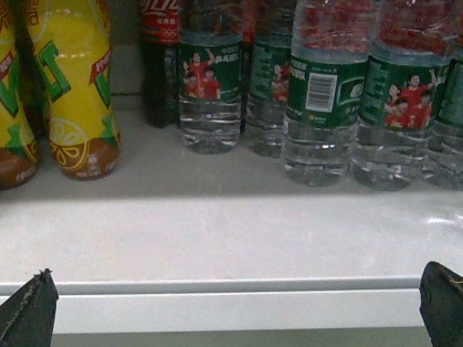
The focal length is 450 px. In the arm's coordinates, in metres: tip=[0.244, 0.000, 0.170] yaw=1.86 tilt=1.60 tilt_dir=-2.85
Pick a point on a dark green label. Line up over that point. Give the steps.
Dark green label: pixel (326, 90)
Where the gripper would land: below the image
Error right in the image ≈ 0.099 m
Error up in the image ≈ 0.277 m
Image right, in the arm's axes = (cos(yaw), sin(yaw)) = (cos(1.86), sin(1.86)) = (-0.285, 0.958)
Image up, in the arm's axes = (-sin(yaw), cos(yaw)) = (-0.958, -0.285)
Move = error right * image right + error up * image up = 0.099 * (-0.285, 0.958) + 0.277 * (-0.958, -0.285) = (-0.294, 0.016) m
Goal = tip + move = (0.244, 0.000) + (-0.294, 0.016) = (-0.050, 0.016) m
Length of the move = sqrt((-0.294)^2 + 0.016^2) = 0.294 m
Lined up to begin with (within 0.02 m)? 0.294 >= 0.02, so no
